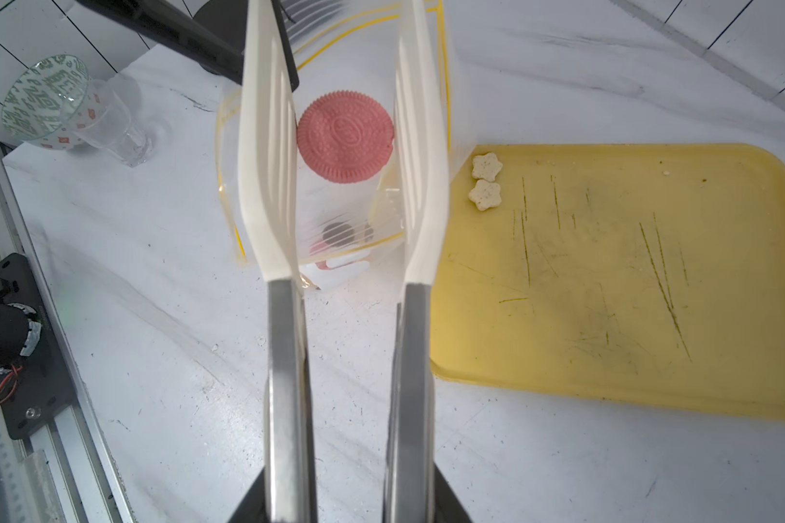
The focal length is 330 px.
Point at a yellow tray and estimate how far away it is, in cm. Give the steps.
Pixel: (632, 285)
Edge pixels: (624, 401), (651, 145)
Span in pixels = √((651 - 624)² + (401 - 145)²) = 257 px
Physical span ≈ 23.3 cm
Distance from the camera = focal length · physical span / span in pixels = 330 · 23.3 / 257 = 29.9 cm
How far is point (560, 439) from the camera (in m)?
0.263
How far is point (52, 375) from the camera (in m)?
0.332
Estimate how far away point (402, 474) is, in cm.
6.5
